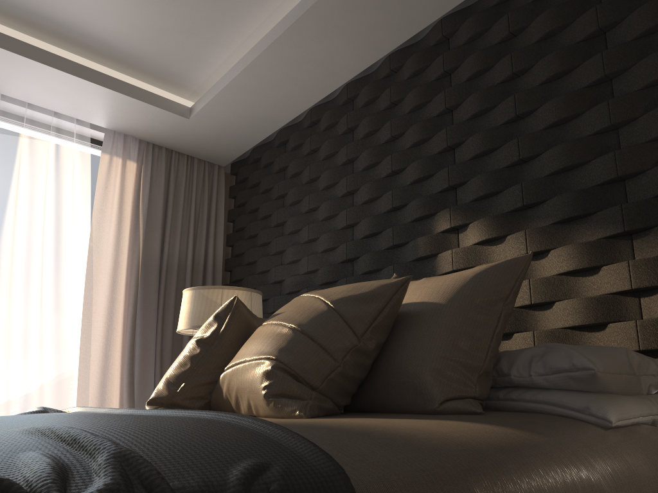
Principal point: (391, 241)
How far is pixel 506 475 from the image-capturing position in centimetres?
101

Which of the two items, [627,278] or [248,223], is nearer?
[627,278]

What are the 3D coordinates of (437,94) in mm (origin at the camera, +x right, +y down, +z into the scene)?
(230, -732, 2815)

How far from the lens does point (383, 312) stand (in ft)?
5.37

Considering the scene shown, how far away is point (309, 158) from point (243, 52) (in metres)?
0.76

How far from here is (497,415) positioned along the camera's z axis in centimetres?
146

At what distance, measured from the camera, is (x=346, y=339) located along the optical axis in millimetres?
1582

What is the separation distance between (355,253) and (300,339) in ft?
5.10

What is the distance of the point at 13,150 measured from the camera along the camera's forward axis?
11.5 ft

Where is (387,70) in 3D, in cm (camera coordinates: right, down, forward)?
(-2, -94, 313)

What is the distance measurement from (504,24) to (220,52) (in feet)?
5.89

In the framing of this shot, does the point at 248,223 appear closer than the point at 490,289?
No

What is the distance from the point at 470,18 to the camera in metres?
2.67

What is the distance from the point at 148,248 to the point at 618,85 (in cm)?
331

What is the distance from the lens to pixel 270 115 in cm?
382

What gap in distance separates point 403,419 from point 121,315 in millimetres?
3082

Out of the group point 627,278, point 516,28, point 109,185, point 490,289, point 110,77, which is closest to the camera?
point 490,289

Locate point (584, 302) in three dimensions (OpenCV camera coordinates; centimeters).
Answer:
(68, 22, 199)

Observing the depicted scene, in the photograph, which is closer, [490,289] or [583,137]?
[490,289]

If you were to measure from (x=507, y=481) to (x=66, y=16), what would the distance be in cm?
330

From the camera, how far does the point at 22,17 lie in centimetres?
308

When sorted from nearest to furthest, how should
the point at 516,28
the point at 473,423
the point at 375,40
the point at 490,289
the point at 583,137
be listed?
the point at 473,423, the point at 490,289, the point at 583,137, the point at 516,28, the point at 375,40

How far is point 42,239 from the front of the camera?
3.55 metres
